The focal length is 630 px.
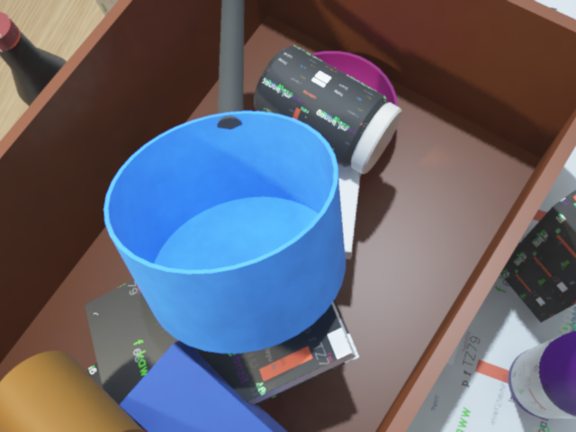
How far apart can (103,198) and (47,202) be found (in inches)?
3.45

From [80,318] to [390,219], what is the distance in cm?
36.3

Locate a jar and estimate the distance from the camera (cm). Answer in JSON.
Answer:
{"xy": [328, 106], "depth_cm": 55.2}

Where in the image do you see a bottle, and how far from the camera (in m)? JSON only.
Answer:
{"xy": [574, 376], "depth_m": 0.481}

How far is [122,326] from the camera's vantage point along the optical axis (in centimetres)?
57.6

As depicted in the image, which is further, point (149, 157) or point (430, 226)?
point (430, 226)

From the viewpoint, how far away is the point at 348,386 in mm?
648

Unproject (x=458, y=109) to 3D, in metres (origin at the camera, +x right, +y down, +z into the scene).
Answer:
(0.196, -0.122, 0.717)

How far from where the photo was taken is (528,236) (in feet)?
1.790

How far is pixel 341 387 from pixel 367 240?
0.526 ft

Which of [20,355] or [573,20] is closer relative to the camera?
[573,20]

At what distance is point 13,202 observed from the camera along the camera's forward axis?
0.572 m

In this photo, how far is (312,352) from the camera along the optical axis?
1.666ft

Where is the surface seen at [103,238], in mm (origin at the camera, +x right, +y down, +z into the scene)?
(-215, 26, 729)

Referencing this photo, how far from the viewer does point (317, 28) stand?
2.470 feet

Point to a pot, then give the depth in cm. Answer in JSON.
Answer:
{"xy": [232, 217], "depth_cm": 55.5}

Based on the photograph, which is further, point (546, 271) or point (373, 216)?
point (373, 216)

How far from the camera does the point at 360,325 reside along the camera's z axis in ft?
2.185

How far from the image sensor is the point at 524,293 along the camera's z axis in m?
0.641

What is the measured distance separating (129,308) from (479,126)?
0.437 m
